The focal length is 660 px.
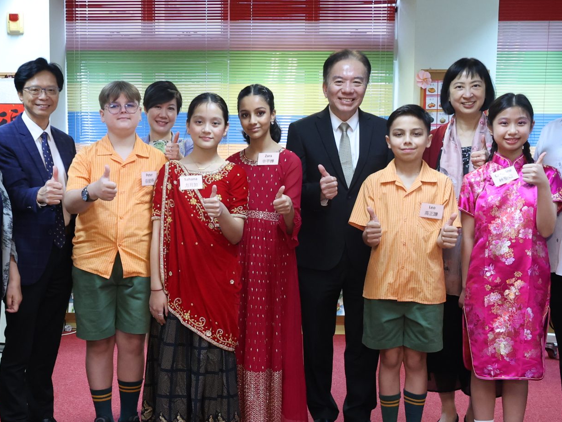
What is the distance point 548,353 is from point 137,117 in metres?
3.56

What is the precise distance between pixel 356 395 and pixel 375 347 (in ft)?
1.58

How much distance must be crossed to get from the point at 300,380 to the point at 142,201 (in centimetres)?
103

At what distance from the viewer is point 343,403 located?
3535 millimetres

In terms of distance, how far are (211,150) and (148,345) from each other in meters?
0.90

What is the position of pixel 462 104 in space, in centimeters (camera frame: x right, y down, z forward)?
(73, -44, 291)

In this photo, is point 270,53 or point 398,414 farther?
point 270,53

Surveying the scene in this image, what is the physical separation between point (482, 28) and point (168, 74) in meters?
2.67

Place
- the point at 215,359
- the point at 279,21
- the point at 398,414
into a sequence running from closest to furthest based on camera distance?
the point at 215,359
the point at 398,414
the point at 279,21

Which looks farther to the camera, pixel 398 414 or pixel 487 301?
pixel 398 414

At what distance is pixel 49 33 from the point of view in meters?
5.34

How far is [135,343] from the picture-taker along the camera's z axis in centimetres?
277

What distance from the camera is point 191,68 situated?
614 cm

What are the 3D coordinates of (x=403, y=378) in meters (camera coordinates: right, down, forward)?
(0.55, 0.76, 3.10)

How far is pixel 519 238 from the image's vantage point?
2704 mm

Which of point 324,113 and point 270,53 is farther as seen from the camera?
point 270,53

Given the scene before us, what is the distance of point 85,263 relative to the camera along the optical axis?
2.66 m

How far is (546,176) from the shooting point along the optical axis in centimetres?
268

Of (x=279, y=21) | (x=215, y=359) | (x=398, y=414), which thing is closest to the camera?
(x=215, y=359)

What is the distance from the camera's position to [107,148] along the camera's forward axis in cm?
272

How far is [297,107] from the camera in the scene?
6.20 m

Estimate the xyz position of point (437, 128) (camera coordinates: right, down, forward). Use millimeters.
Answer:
(683, -363, 3120)

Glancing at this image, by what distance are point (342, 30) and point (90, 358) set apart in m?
4.35
